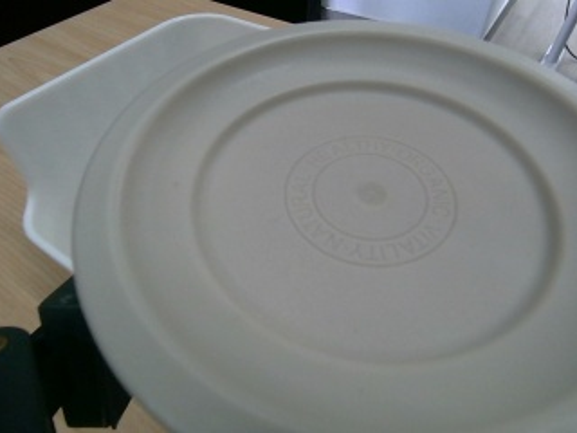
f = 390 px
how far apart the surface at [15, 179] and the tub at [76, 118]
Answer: 11.9 cm
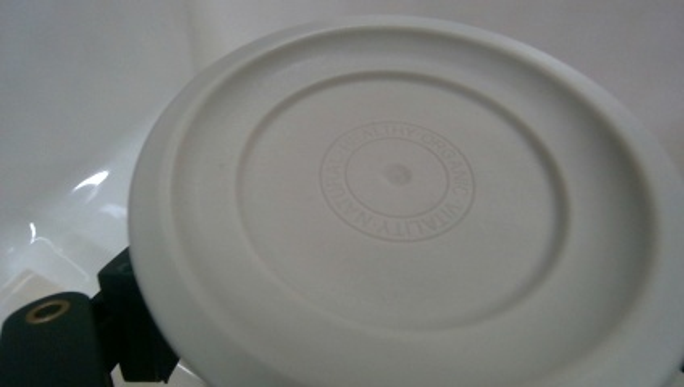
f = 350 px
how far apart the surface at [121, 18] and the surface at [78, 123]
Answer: 4.7 cm
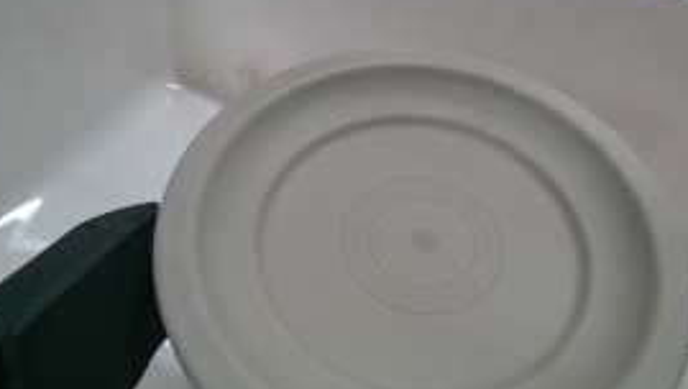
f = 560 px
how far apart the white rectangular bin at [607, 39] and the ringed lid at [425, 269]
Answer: 9.3 cm
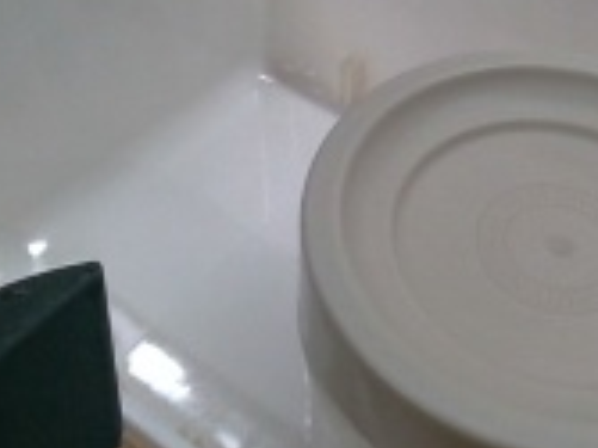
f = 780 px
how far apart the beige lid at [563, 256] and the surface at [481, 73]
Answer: 3.7 cm
